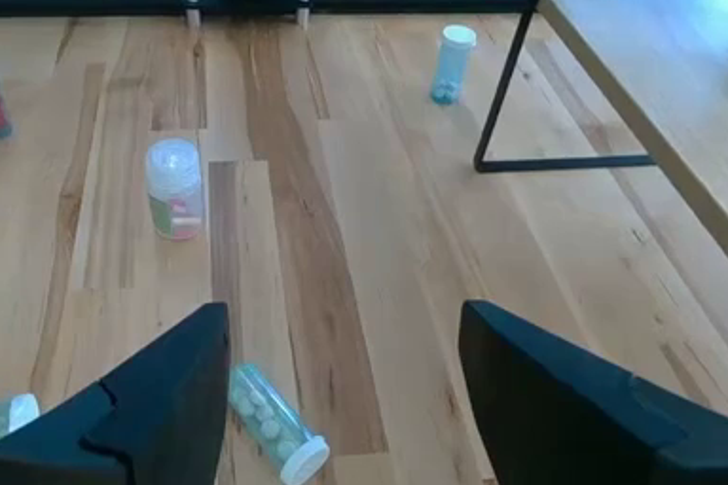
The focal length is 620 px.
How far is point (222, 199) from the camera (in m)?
0.43
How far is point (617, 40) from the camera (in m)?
0.33
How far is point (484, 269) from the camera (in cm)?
40.1
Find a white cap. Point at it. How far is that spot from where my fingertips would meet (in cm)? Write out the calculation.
Where the fingertips would meet: pixel (358, 326), depth ≈ 10.9 cm
White cap: pixel (308, 459), depth ≈ 28.8 cm
Forward = object depth - fingertip depth = 28.8 - 10.9 = 17.9 cm
Right of the fingertips ≈ -0.6 cm
Down from the fingertips ≈ 9.3 cm
Total distance = √(forward² + right² + down²) = √(17.9² + (-0.6)² + 9.3²) = 20.2 cm
